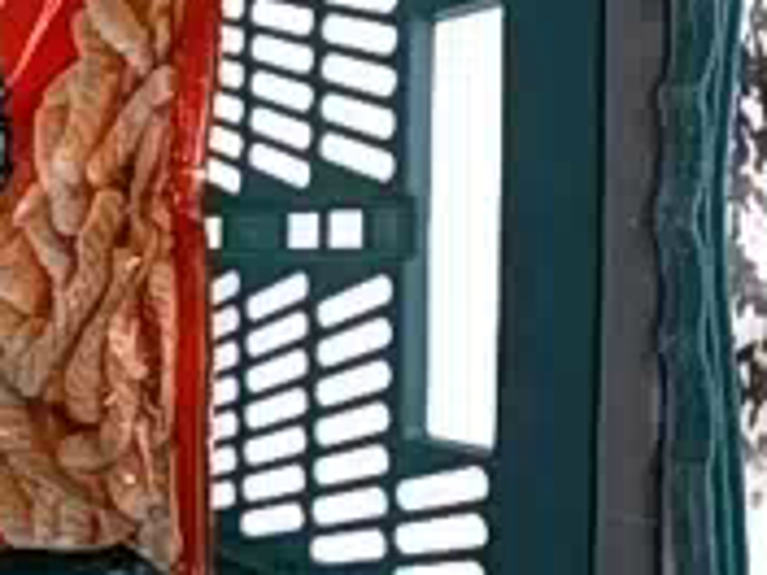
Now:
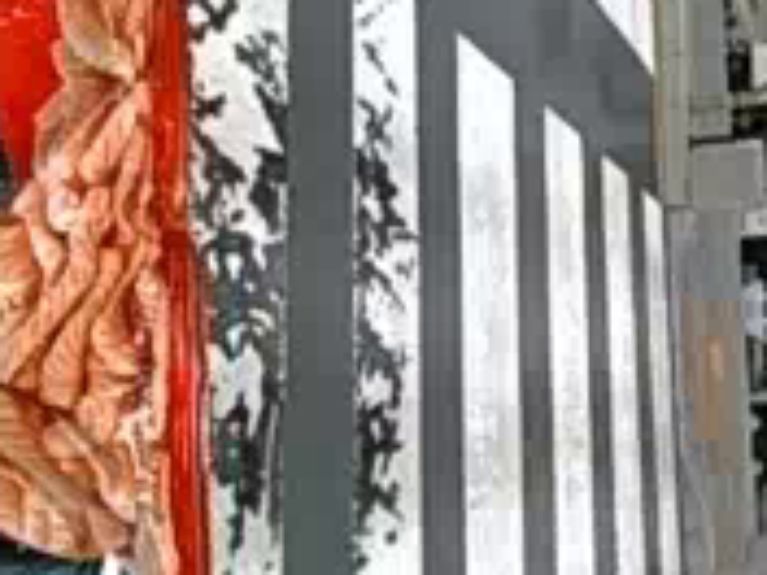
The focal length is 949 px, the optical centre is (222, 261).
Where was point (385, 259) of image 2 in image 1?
[766, 174]
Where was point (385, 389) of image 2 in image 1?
[758, 327]
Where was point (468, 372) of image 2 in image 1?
out of view
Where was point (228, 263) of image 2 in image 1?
hidden
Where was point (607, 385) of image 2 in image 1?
out of view
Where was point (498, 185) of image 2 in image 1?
out of view
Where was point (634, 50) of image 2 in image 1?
out of view
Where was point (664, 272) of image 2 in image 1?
out of view
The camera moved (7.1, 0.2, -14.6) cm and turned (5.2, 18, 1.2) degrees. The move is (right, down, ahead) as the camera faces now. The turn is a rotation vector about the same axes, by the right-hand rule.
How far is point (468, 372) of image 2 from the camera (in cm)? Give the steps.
Same point in image 1: out of view, so can't triangulate
Depth by eye ~ 300.2 cm
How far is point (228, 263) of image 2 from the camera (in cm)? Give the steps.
Same point in image 1: hidden, so can't triangulate
Depth by eye ~ 196.9 cm
